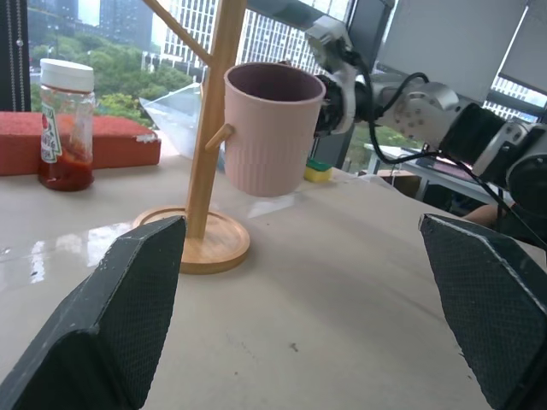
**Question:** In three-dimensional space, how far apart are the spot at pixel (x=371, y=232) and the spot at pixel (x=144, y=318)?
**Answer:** 47.2 cm.

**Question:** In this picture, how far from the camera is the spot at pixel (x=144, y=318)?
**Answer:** 7.0 cm.

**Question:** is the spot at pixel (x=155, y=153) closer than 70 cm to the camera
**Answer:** Yes.

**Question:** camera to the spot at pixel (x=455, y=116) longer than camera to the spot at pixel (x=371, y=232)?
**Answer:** No.

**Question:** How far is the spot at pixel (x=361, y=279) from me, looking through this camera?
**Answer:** 37.3 cm.

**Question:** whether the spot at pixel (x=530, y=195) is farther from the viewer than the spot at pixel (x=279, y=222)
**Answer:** No.

